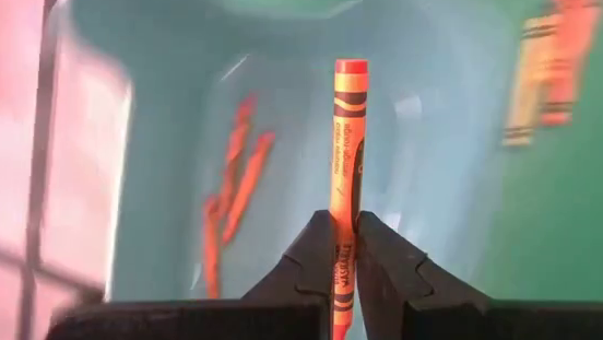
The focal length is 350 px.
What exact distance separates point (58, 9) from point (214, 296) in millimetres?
270

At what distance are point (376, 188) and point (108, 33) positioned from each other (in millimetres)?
182

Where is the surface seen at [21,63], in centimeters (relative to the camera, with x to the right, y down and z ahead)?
(-24.5, -9.3, 31.4)

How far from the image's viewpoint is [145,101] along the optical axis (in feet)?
0.716

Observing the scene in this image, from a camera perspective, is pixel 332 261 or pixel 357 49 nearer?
pixel 332 261

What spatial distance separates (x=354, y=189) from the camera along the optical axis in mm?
96

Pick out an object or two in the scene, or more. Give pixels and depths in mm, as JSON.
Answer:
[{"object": "teal tray", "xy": [158, 97], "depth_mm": 227}, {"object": "upright orange crayon", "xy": [345, 174], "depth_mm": 94}]

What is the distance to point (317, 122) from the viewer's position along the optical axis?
0.250 metres

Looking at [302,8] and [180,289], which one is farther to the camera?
[180,289]

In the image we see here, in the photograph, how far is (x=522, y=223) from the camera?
0.734ft

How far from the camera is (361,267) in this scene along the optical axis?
85mm

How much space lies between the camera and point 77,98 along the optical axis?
30.3 cm

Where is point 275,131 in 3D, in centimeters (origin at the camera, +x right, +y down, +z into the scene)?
(-1.9, -2.8, 25.9)

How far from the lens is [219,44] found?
231 millimetres

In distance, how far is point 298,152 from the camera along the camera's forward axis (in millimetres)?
257

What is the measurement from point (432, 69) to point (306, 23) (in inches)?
3.54

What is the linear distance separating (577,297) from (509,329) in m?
0.252

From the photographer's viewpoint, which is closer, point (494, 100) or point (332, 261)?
point (332, 261)
